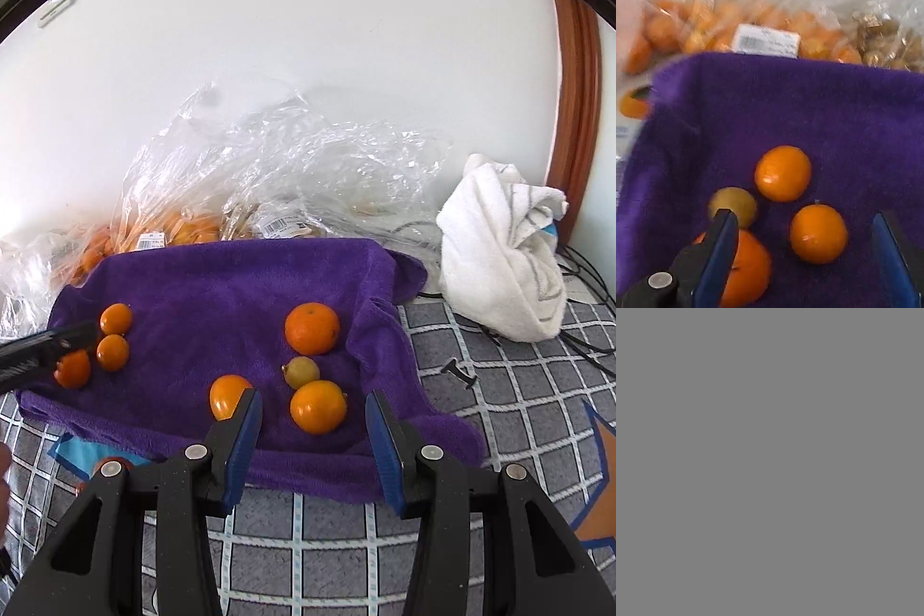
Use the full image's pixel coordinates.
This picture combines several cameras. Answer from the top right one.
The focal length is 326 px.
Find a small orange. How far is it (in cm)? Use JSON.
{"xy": [819, 233], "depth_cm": 16.5}
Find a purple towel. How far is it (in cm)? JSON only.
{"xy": [889, 116], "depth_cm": 26.3}
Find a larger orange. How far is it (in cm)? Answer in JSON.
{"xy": [743, 269], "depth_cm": 14.0}
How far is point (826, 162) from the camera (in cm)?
22.6
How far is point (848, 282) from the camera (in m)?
0.171
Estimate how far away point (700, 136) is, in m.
0.212
